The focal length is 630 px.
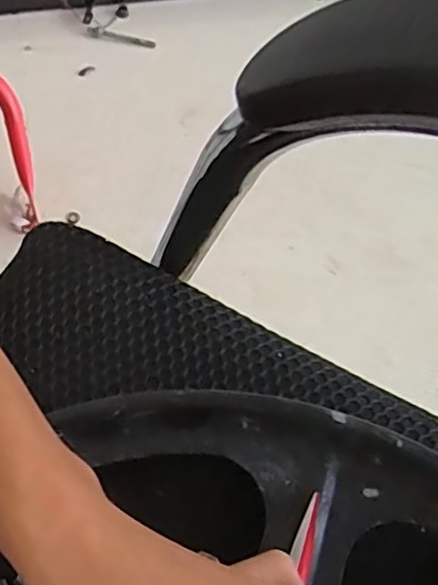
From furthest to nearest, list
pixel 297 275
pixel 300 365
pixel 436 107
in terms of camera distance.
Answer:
pixel 297 275 → pixel 300 365 → pixel 436 107

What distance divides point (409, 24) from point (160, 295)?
194 mm

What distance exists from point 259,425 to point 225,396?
0.072 ft

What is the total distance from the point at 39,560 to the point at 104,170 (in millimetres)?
873

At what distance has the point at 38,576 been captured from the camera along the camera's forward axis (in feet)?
0.590

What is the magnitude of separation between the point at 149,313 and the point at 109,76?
764mm

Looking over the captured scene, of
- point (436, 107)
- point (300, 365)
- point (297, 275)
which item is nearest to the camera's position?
point (436, 107)

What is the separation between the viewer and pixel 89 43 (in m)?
1.050

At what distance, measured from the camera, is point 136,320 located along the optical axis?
356 mm

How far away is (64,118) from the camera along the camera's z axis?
1006 mm

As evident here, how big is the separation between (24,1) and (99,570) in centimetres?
105.6

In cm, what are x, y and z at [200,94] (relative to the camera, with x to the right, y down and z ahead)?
(-3.8, -29.0, 100.9)

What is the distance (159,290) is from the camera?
0.370m

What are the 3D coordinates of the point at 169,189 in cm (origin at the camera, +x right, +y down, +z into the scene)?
(-8.3, -15.2, 99.5)

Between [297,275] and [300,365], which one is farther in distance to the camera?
[297,275]

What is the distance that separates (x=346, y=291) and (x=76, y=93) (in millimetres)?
517

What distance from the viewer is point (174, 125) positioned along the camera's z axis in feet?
3.277

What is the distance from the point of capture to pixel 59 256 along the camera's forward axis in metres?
0.370

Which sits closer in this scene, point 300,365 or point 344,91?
point 344,91

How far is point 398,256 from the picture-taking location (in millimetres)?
941

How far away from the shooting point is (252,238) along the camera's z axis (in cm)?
94.4

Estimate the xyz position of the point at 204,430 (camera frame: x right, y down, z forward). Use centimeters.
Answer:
(-0.9, 7.0, 30.9)
